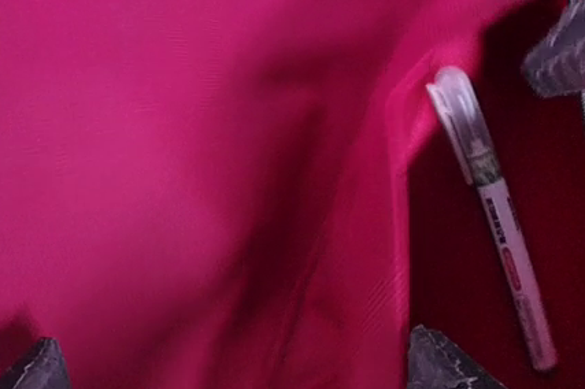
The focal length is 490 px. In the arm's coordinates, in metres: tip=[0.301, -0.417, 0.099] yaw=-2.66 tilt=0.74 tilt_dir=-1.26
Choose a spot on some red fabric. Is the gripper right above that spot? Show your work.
Red fabric: pixel (144, 33)
Where the gripper would land: (221, 338)
Gap right in the image ≈ -0.022 m
Gap up in the image ≈ 0.090 m
Image right, in the arm's axes = (cos(yaw), sin(yaw)) = (cos(-2.66), sin(-2.66)) = (-0.886, -0.463)
Image up, in the arm's axes = (-sin(yaw), cos(yaw)) = (0.463, -0.886)
Move = gap right · image right + gap up · image up = -0.022 · (-0.886, -0.463) + 0.090 · (0.463, -0.886) = (0.061, -0.070) m
Goal = tip + move = (0.301, -0.417) + (0.061, -0.070) = (0.362, -0.487) m
Distance to move = √(0.061² + (-0.070)²) = 0.093 m
Lined up (within 0.02 m)? 0.093 ≥ 0.02, so no
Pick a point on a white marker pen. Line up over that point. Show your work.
White marker pen: pixel (452, 95)
Where the gripper would land: (221, 338)
Gap right in the image ≈ 0.083 m
Gap up in the image ≈ 0.074 m
Image right, in the arm's axes = (cos(yaw), sin(yaw)) = (cos(-2.66), sin(-2.66)) = (-0.886, -0.463)
Image up, in the arm's axes = (-sin(yaw), cos(yaw)) = (0.463, -0.886)
Move = gap right · image right + gap up · image up = 0.083 · (-0.886, -0.463) + 0.074 · (0.463, -0.886) = (-0.039, -0.104) m
Goal = tip + move = (0.301, -0.417) + (-0.039, -0.104) = (0.262, -0.521) m
Distance to move = √((-0.039)² + (-0.104)²) = 0.111 m
Lined up before moving (within 0.02 m)? 0.111 ≥ 0.02, so no
